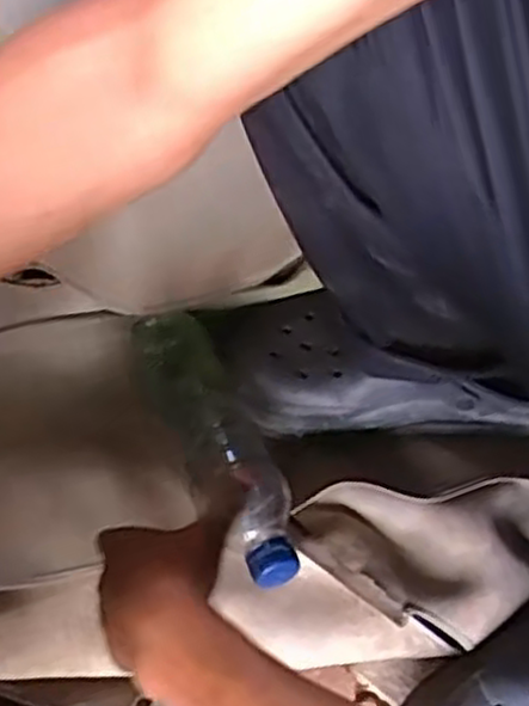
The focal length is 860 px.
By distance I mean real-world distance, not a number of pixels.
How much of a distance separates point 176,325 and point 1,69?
0.334 m

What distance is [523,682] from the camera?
0.571 meters

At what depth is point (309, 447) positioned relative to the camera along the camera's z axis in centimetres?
68.1

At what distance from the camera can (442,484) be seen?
2.172 ft

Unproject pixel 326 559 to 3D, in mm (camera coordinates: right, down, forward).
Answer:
(43, 143, 595)

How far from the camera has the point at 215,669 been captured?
0.382m

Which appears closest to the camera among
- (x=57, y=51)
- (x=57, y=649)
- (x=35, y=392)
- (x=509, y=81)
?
(x=57, y=51)

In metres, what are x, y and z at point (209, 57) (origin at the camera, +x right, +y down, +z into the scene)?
(-0.021, -0.112, 0.329)

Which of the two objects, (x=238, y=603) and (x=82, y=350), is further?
(x=82, y=350)

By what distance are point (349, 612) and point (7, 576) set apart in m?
0.234

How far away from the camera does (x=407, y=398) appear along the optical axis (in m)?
0.646

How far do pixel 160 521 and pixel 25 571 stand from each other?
0.314 feet

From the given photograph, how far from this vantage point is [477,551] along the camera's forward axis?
61.5 centimetres

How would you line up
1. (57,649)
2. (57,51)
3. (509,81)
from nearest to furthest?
(57,51) → (509,81) → (57,649)

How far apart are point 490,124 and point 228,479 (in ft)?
0.875

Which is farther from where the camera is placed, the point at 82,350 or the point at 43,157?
the point at 82,350

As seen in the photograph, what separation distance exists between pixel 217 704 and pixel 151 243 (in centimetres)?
30.9

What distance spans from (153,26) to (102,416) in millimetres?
373

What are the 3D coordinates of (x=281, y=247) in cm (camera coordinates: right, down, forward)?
(1.3, -7.9, 64.9)

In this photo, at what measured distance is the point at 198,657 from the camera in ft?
1.268

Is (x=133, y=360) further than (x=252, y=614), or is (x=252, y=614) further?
(x=133, y=360)

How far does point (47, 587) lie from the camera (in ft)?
1.897

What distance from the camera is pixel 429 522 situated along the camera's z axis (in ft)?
2.053
